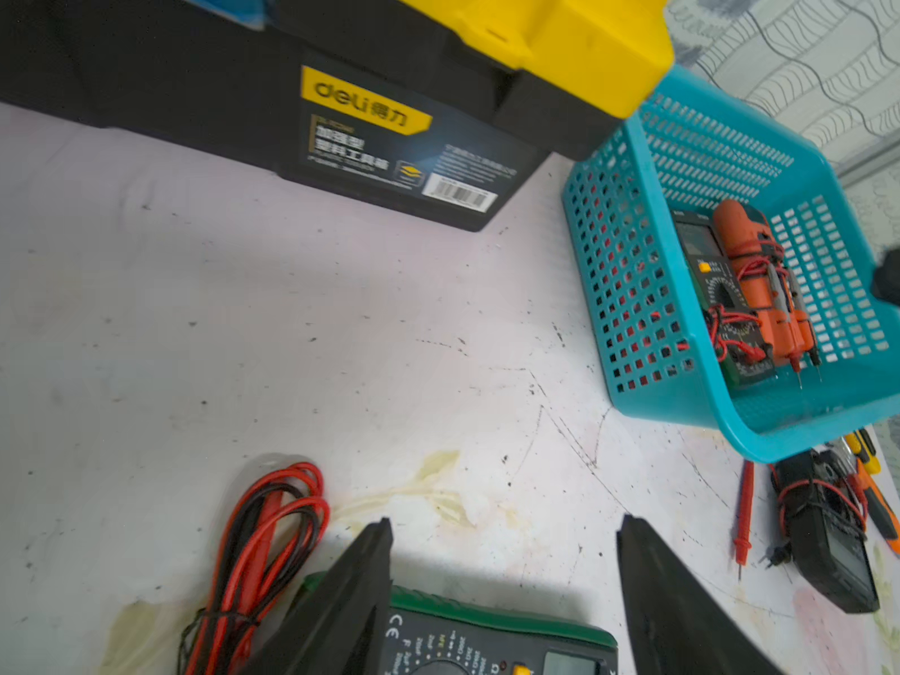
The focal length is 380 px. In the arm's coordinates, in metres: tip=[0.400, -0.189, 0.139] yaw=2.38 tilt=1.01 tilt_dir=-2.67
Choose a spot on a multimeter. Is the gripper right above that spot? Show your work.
Multimeter: at (718, 289)
Spot straight below the gripper: (394, 536)
Error right in the image ≈ 0.266 m
Error up in the image ≈ 0.191 m
Image right, in the arm's axes = (cos(yaw), sin(yaw)) = (cos(2.38), sin(2.38)) = (-0.724, 0.690)
Image up, in the arm's axes = (-sin(yaw), cos(yaw)) = (-0.690, -0.724)
Move = error right × image right + error up × image up = 0.266 × (-0.724, 0.690) + 0.191 × (-0.690, -0.724) = (-0.324, 0.045) m
Goal = tip + move = (0.400, -0.189) + (-0.324, 0.045) = (0.076, -0.144) m
Length of the move = √((-0.324)² + 0.045²) = 0.327 m
Lined up (within 0.02 m)? 0.327 ≥ 0.02, so no
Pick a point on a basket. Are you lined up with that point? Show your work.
Basket: at (700, 151)
Spot straight below the gripper: (394, 536)
Error right in the image ≈ 0.220 m
Error up in the image ≈ 0.294 m
Image right, in the arm's axes = (cos(yaw), sin(yaw)) = (cos(2.38), sin(2.38)) = (-0.724, 0.690)
Image up, in the arm's axes = (-sin(yaw), cos(yaw)) = (-0.690, -0.724)
Move = error right × image right + error up × image up = 0.220 × (-0.724, 0.690) + 0.294 × (-0.690, -0.724) = (-0.362, -0.061) m
Goal = tip + move = (0.400, -0.189) + (-0.362, -0.061) = (0.038, -0.250) m
Length of the move = √((-0.362)² + (-0.061)²) = 0.367 m
Lined up (within 0.02 m)? 0.367 ≥ 0.02, so no
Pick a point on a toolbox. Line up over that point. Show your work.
Toolbox: at (410, 104)
Spot straight below the gripper: (394, 536)
Error right in the image ≈ -0.037 m (measured in the arm's xy plane; from this camera angle, the point appears right of the landing spot)
Error up in the image ≈ 0.162 m
Image right, in the arm's axes = (cos(yaw), sin(yaw)) = (cos(2.38), sin(2.38)) = (-0.724, 0.690)
Image up, in the arm's axes = (-sin(yaw), cos(yaw)) = (-0.690, -0.724)
Move = error right × image right + error up × image up = -0.037 × (-0.724, 0.690) + 0.162 × (-0.690, -0.724) = (-0.085, -0.143) m
Goal = tip + move = (0.400, -0.189) + (-0.085, -0.143) = (0.315, -0.332) m
Length of the move = √((-0.085)² + (-0.143)²) = 0.166 m
Lined up before the move (within 0.02 m)? 0.166 ≥ 0.02, so no
